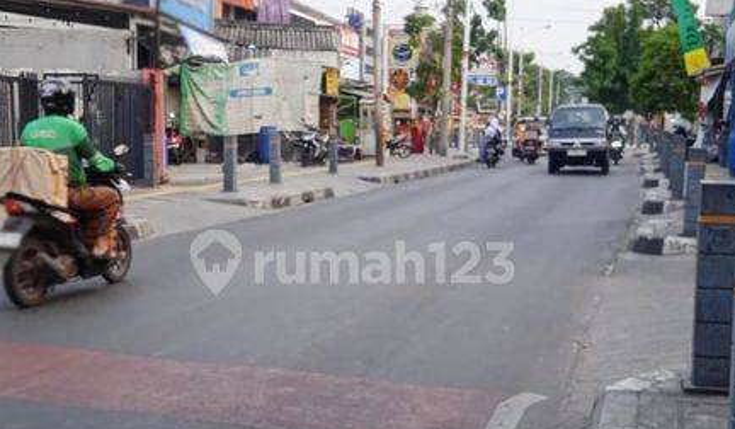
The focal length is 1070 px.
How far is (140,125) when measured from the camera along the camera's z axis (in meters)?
20.4

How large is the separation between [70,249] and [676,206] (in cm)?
1176

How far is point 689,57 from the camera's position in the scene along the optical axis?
26644 millimetres

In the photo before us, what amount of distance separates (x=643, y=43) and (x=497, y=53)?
18.8m

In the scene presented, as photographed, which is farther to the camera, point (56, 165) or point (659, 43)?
point (659, 43)

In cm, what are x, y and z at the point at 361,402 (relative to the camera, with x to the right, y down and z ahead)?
(-3, 107, 606)

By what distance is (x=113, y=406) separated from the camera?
586 cm

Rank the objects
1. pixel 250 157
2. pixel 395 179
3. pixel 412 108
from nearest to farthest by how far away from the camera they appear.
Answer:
pixel 395 179
pixel 250 157
pixel 412 108

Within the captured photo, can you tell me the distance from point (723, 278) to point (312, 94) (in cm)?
2604

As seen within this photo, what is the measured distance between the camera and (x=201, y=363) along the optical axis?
6.91m

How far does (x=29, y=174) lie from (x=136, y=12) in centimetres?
1494

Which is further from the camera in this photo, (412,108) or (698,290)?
(412,108)

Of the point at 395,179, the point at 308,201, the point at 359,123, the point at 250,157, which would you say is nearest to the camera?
the point at 308,201

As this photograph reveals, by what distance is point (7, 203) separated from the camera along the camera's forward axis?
28.8ft

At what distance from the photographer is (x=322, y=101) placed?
37.3 metres

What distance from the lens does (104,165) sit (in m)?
9.61

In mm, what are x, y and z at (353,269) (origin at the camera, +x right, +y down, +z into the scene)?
(-151, 575, 11102)

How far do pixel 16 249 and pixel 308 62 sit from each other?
73.5ft

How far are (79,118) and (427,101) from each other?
3452cm

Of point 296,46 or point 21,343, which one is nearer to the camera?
point 21,343

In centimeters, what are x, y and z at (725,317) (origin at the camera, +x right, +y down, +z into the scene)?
(193, 56, 578)

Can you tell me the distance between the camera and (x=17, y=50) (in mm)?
21836

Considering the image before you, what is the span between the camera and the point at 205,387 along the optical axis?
20.7 ft
